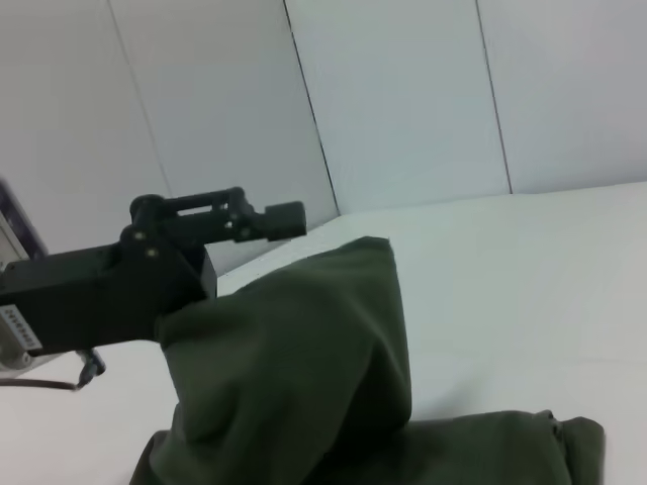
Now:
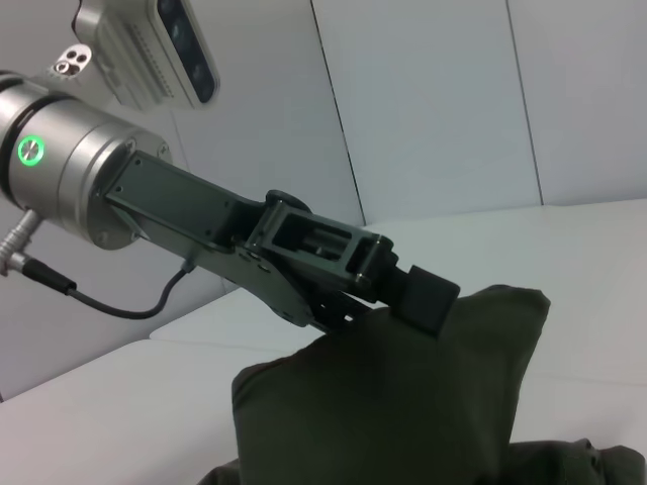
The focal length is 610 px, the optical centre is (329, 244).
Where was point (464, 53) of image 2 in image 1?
[434, 43]
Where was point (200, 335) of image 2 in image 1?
hidden
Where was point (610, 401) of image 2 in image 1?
[572, 376]
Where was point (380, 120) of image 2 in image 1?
[353, 111]
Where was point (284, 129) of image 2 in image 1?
[257, 121]
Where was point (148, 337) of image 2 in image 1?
hidden
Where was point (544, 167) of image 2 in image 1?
[512, 156]
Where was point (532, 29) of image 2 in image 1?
[499, 20]
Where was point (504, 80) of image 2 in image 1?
[473, 70]
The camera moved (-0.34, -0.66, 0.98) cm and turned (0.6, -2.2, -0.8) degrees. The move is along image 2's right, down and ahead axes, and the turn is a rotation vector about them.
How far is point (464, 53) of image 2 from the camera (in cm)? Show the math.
Match in image 1: (434, 43)
Lens distortion: small
With the camera's turn undone = (434, 43) rotated by (-0.6, 2.2, 0.8) degrees = (461, 50)
Shift in x = 461 - 464 = -3 px, too small to triangulate
Depth by eye: about 106.4 cm
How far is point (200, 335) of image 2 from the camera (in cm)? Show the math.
Match in image 1: hidden, so can't triangulate
Depth by eye: about 86.8 cm
